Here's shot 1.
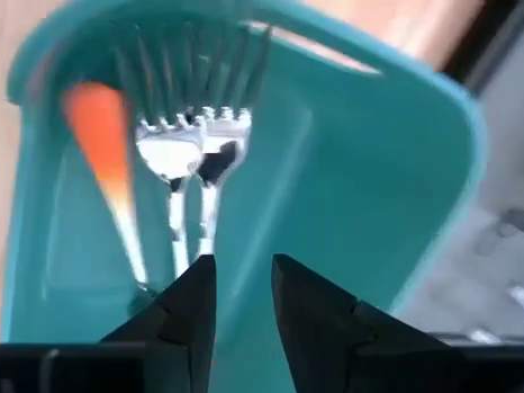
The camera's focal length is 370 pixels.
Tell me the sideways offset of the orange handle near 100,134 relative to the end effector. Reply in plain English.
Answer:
54 mm to the left, more or less.
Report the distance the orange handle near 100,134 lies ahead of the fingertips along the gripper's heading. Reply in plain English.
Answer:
Estimated 44 mm.
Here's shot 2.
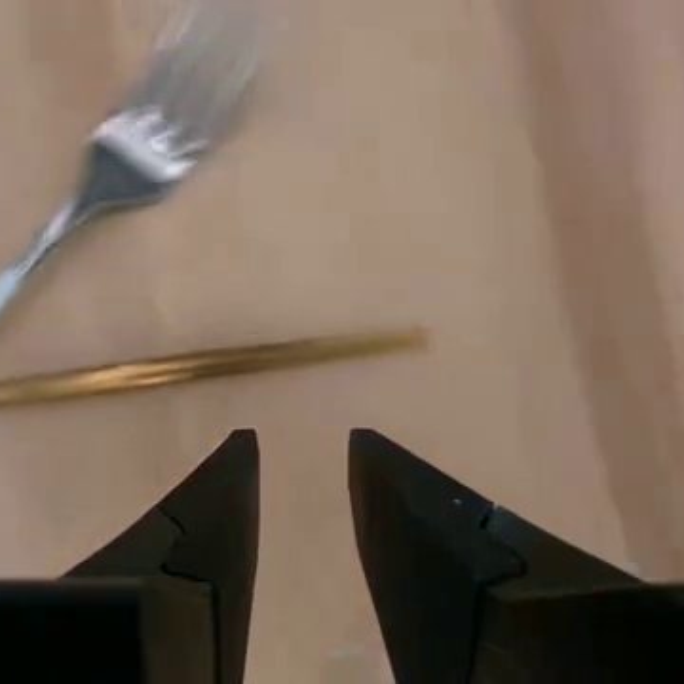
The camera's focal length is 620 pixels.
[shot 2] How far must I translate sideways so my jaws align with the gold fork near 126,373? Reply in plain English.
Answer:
For the gold fork near 126,373: 44 mm to the left.
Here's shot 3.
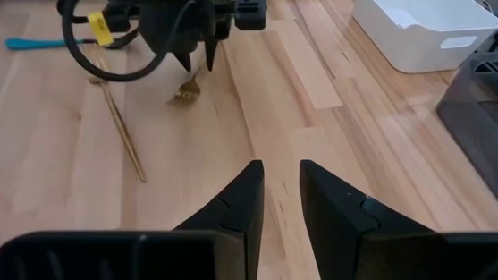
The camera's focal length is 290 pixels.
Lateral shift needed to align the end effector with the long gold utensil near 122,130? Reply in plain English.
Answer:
Close to 160 mm to the left.
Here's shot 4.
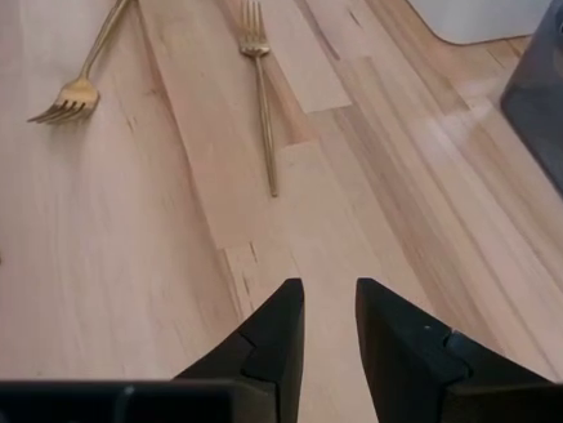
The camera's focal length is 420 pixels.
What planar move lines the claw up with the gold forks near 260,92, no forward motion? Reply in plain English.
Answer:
About 39 mm to the left and 35 mm up.
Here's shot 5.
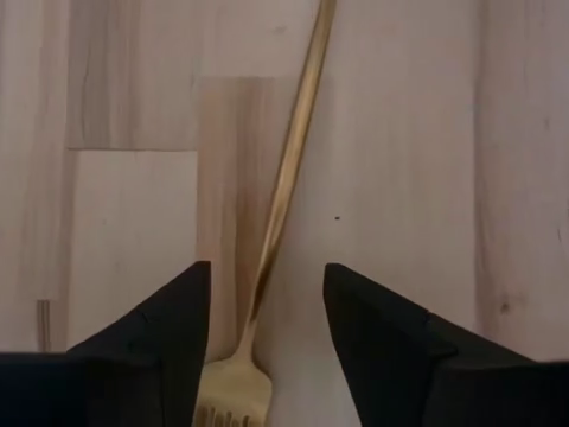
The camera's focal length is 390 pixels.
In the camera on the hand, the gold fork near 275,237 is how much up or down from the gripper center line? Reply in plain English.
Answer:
It's 5 mm up.
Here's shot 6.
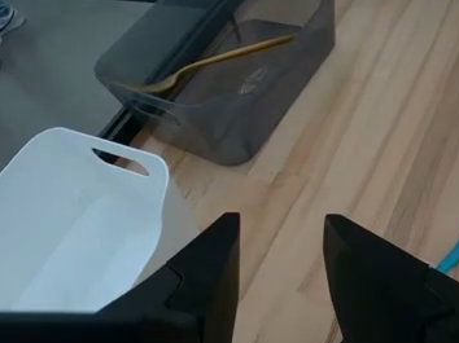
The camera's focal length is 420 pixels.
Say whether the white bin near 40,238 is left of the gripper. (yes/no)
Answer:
Yes.
